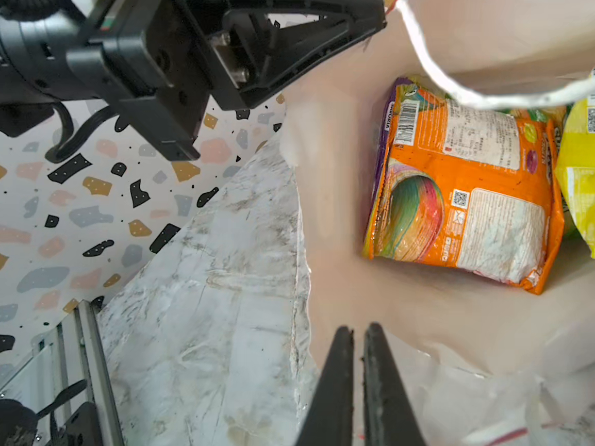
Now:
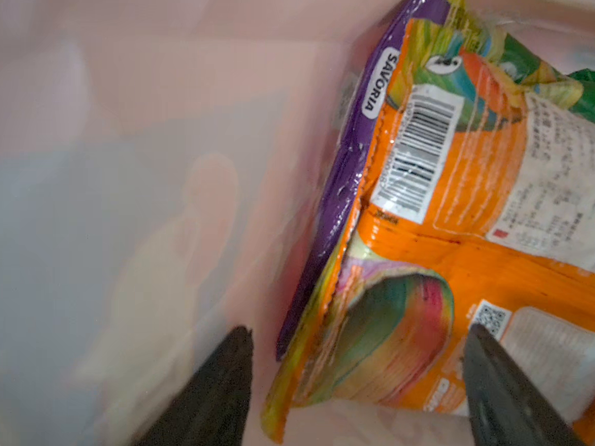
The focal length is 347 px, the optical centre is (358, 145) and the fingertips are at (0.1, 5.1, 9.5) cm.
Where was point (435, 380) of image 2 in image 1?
[443, 238]
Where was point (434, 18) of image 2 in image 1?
[406, 83]
